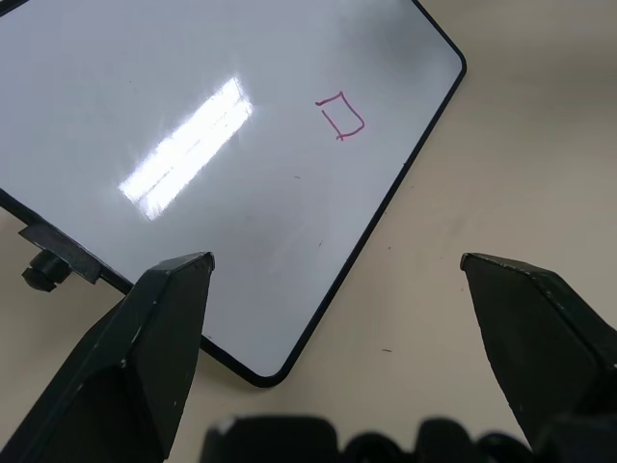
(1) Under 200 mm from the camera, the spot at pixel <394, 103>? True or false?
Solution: False.
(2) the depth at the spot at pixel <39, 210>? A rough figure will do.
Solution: 151 mm.
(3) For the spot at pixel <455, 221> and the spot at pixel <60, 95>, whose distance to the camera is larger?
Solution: The spot at pixel <455, 221>.
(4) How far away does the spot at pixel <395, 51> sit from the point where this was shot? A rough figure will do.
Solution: 261 mm.
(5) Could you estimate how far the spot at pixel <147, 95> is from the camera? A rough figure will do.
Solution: 179 mm.
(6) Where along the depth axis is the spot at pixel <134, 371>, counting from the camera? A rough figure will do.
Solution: 59 mm.
